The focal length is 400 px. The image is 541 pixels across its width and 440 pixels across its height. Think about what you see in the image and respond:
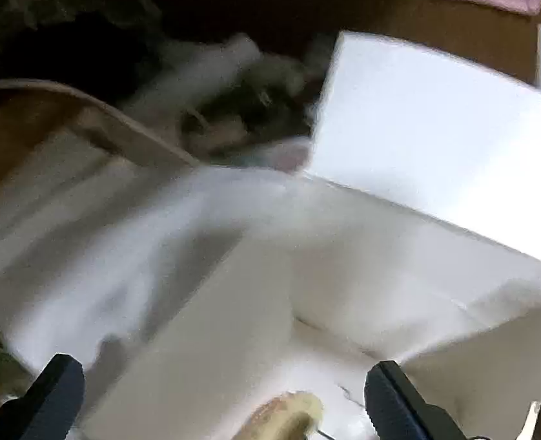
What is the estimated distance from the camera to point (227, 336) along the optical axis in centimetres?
18.7

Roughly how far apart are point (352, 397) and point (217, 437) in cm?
9.5

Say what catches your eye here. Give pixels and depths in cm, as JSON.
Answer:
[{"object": "white box", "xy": [350, 280], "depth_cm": 22.9}]

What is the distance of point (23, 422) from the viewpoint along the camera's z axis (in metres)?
0.07

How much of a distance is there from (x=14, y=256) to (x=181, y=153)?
0.13 meters

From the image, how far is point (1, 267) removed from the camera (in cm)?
20.7

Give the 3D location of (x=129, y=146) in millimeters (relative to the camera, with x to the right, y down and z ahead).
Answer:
(-103, -56, 277)

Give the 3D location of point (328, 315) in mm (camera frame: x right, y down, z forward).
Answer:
(41, 65, 265)

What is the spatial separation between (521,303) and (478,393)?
7.6cm

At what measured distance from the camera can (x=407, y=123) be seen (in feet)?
0.55

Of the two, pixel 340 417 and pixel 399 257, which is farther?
pixel 340 417

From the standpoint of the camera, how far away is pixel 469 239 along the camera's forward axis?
16.7 cm

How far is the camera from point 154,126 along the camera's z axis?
1.046 ft

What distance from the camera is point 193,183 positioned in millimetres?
206

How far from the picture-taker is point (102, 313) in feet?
0.47

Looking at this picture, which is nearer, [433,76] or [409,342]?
[433,76]

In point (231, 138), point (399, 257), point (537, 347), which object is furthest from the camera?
point (231, 138)

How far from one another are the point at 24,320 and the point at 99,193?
120mm
